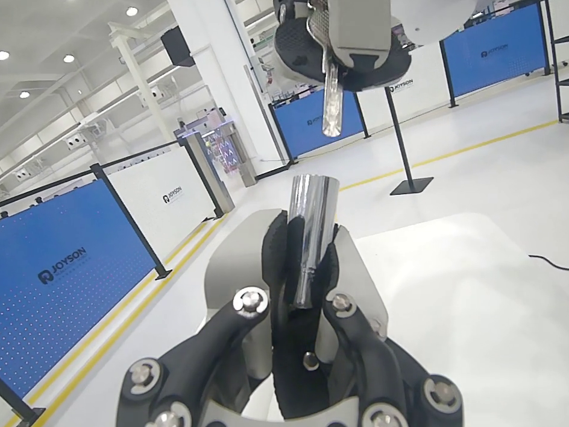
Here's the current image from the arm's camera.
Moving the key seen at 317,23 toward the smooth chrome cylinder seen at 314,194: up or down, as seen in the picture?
Down
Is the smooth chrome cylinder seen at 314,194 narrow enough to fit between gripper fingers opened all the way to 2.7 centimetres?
Yep
